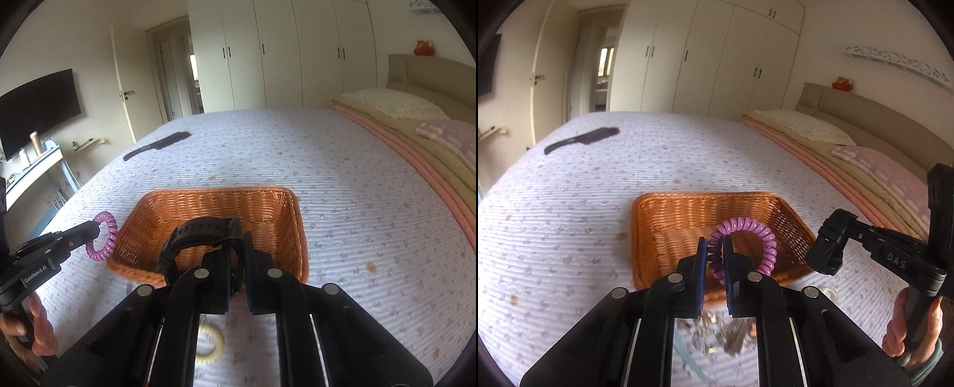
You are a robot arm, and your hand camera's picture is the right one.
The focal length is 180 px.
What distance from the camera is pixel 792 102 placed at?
1.94 m

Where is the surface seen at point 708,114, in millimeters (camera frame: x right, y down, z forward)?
(-84, -949, 1950)

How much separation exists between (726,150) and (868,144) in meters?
1.05

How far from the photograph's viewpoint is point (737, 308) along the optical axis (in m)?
0.07

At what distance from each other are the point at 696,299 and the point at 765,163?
0.71m

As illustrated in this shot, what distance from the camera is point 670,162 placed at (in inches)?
20.85

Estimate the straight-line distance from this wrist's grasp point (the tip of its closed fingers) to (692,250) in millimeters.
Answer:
158

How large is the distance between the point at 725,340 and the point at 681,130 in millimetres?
871

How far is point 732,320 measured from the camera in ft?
0.66

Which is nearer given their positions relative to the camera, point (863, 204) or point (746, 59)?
point (863, 204)

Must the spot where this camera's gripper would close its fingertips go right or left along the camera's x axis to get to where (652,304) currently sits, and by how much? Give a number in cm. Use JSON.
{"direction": "left", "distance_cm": 2.4}

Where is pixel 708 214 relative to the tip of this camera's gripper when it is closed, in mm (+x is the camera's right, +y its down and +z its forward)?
(-14, -5, 199)

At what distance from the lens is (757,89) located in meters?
1.91

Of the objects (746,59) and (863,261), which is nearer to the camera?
(863,261)

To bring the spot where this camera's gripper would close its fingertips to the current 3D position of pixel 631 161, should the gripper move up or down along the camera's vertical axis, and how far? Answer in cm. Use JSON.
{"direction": "up", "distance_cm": 13.9}

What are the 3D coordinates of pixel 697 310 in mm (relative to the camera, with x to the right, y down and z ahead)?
(-7, 45, 63)

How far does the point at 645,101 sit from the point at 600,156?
5.011 feet

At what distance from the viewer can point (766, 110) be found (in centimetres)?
210.2

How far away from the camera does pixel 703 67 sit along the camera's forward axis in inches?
62.97

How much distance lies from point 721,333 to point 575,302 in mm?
194

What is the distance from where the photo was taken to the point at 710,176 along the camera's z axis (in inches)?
20.23

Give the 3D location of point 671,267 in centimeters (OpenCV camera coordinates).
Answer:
(-6.2, 9.9, 24.1)

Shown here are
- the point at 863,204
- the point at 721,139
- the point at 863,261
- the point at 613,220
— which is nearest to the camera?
the point at 613,220

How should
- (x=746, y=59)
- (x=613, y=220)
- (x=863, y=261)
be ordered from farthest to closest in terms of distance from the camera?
1. (x=746, y=59)
2. (x=863, y=261)
3. (x=613, y=220)

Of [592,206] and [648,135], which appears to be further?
[648,135]

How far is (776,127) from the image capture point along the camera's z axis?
113.9cm

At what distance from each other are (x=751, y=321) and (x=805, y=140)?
961mm
